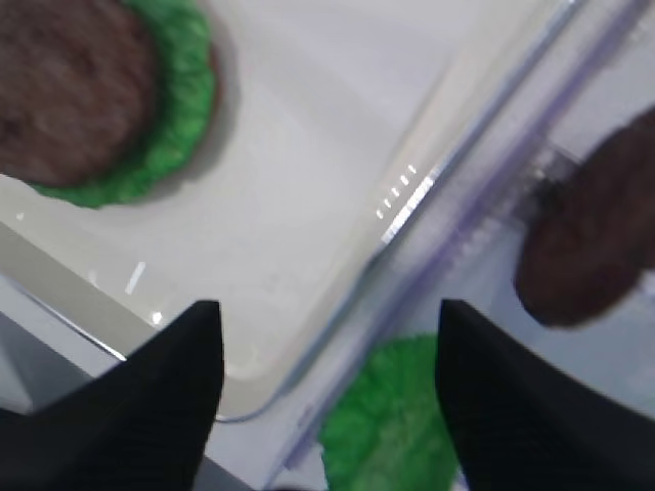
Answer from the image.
1. Estimate the camera's range to pixel (x=56, y=274). A rough figure will do.
roughly 260 mm
2. how far is pixel (x=183, y=52) from pixel (x=382, y=239) in real life
A rough figure will do.
roughly 122 mm
3. Depth of pixel (x=527, y=127) from the viewer? A rough figure will do.
roughly 220 mm
4. Depth of pixel (x=398, y=167) from the viewer? A rough figure will do.
roughly 231 mm
5. So how far away from us is pixel (x=365, y=421) in this picture? A rough figure will do.
roughly 224 mm
6. What distance separates pixel (x=256, y=118) from the camera? A rough figure will do.
roughly 238 mm
7. Looking at this photo, what's the depth of pixel (x=382, y=239)? A rough figure will do.
roughly 234 mm
8. Next, the distance between pixel (x=256, y=118) and pixel (x=56, y=274). A rough figure will do.
roughly 132 mm
